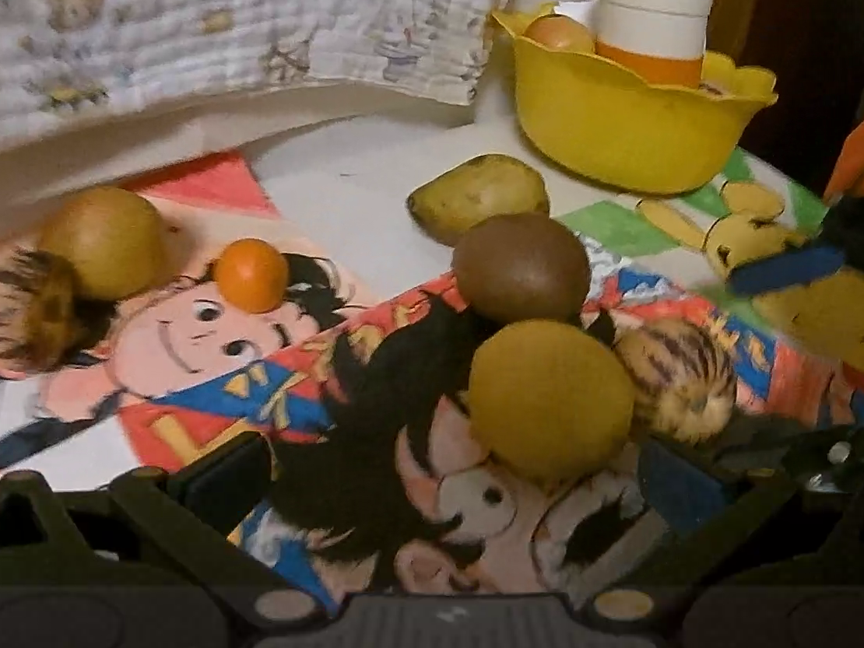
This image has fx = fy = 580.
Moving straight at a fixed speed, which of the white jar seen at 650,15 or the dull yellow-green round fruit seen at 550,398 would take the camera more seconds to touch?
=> the white jar
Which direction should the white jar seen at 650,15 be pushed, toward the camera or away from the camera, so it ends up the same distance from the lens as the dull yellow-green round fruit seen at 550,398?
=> toward the camera
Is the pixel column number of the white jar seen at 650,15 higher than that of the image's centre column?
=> yes
